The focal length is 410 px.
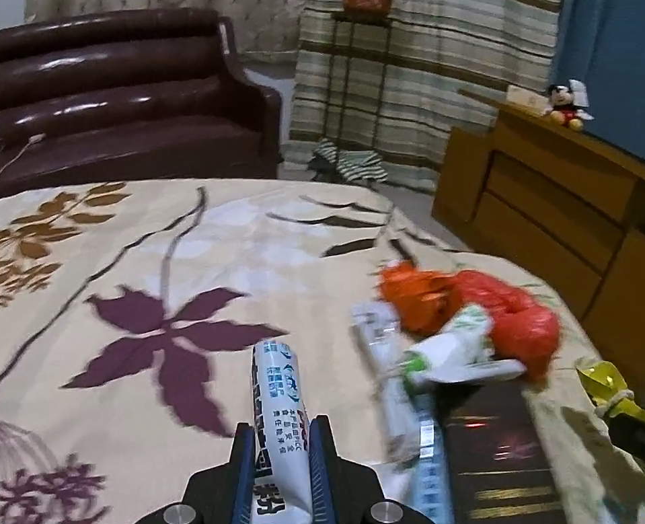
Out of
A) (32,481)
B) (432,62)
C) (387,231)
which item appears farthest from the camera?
(432,62)

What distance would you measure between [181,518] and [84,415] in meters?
0.140

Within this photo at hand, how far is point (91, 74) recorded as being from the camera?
66.56 inches

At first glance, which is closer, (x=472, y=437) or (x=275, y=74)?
(x=472, y=437)

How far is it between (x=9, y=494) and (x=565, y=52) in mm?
2306

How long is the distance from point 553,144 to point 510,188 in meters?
0.301

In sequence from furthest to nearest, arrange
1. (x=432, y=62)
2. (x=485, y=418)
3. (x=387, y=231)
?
(x=432, y=62)
(x=387, y=231)
(x=485, y=418)

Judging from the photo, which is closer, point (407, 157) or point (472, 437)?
point (472, 437)

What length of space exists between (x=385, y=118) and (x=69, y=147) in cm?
157.5

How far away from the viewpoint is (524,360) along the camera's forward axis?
23.4 cm

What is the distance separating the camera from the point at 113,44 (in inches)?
68.55

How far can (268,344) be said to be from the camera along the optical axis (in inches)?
5.13

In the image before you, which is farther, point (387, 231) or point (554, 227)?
point (554, 227)

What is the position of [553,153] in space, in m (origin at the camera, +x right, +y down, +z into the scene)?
(0.830, -0.422, 1.291)

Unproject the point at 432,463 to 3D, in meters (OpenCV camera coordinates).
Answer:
(0.052, 0.088, 0.166)

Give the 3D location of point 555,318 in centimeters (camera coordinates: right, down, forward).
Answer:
(15.4, 3.1, 24.0)

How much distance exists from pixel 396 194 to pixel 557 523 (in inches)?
87.90

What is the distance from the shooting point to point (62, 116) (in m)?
1.586

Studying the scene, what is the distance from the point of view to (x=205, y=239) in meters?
0.341

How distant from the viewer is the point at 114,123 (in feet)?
5.768

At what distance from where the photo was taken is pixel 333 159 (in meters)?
2.053

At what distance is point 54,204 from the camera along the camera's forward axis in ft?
1.389

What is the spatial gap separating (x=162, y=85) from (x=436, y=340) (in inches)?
85.28
